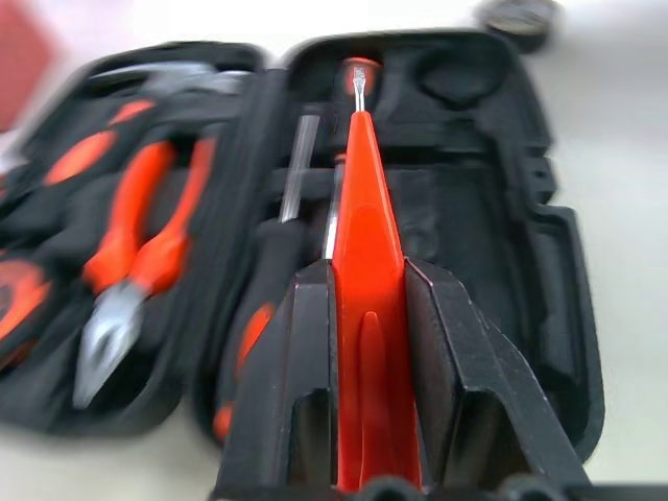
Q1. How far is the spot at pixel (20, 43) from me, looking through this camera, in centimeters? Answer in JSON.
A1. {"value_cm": 31.7}

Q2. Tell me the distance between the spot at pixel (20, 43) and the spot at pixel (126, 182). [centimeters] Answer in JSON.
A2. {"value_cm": 21.6}

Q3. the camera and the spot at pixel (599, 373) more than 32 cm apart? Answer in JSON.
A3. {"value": false}

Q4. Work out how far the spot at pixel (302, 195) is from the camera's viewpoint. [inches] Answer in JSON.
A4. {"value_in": 7.9}

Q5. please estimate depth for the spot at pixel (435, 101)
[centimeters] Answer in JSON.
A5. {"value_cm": 23.5}

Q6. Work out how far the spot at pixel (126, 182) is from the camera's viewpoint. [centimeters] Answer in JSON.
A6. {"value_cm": 21.1}

